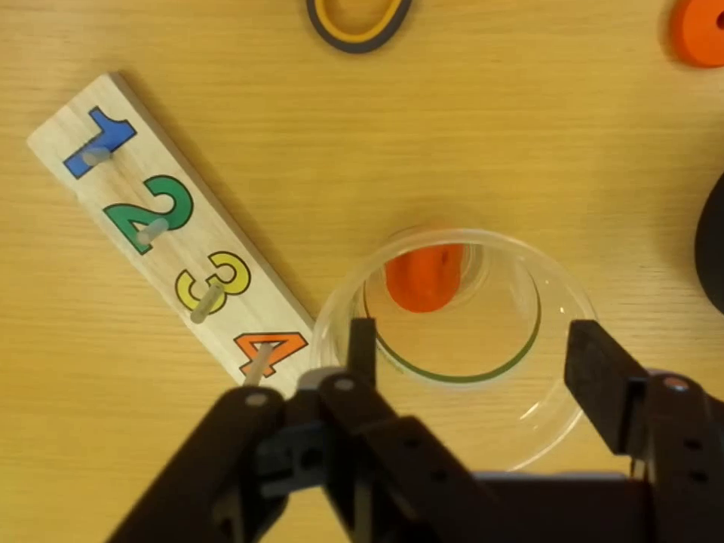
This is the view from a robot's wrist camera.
what's the real distance point 115,87 to point 115,115
In inches, please.
Answer:
0.5 in
Find the distance between point 413,164 and the camera. In inches, please.
Answer:
10.4 in
What depth would a depth sensor at the camera report for point 115,115, in inches?
Answer:
9.9 in
How long would a straight line from point 613,96 to point 567,72 be, in inches?
Answer:
1.0 in
What's the range from the camera to point 521,22, in inches?
Answer:
9.4 in
